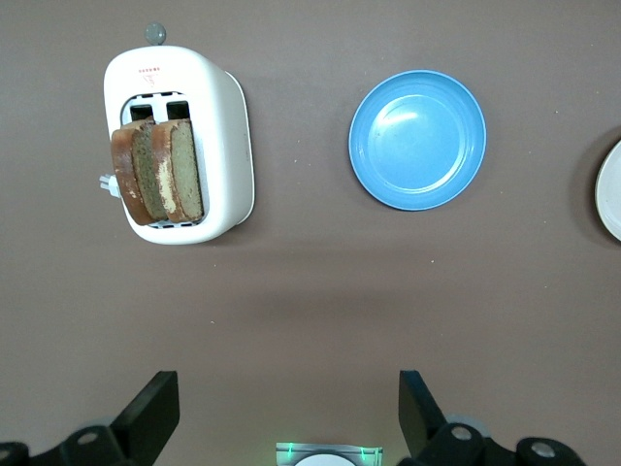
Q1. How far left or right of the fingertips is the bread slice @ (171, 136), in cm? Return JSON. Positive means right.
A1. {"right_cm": -12.8}

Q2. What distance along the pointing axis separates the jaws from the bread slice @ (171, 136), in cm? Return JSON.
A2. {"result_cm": 21.1}

